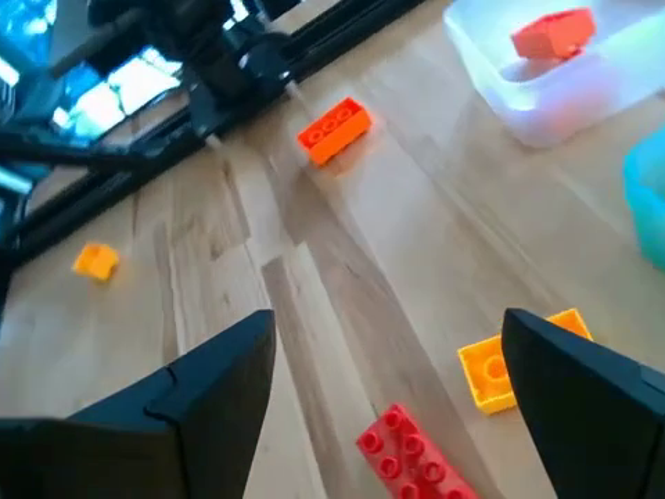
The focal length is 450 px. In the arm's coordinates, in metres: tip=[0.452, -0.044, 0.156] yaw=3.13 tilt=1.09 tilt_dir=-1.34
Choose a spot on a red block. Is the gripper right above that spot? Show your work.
Red block: pixel (412, 451)
Going straight down, the gripper lands at: (510, 471)
Error right in the picture ~ -0.042 m
Error up in the picture ~ 0.010 m
Picture right, in the arm's axes = (cos(yaw), sin(yaw)) = (cos(3.13), sin(3.13)) = (-1.000, 0.012)
Picture up, in the arm's axes = (-sin(yaw), cos(yaw)) = (-0.012, -1.000)
Move = error right * picture right + error up * picture up = -0.042 * (-1.000, 0.012) + 0.010 * (-0.012, -1.000) = (0.042, -0.011) m
Goal = tip + move = (0.452, -0.044) + (0.042, -0.011) = (0.494, -0.055) m
Distance to move = sqrt(0.042**2 + (-0.011)**2) = 0.043 m
Lined up (within 0.02 m)? 0.043 >= 0.02, so no
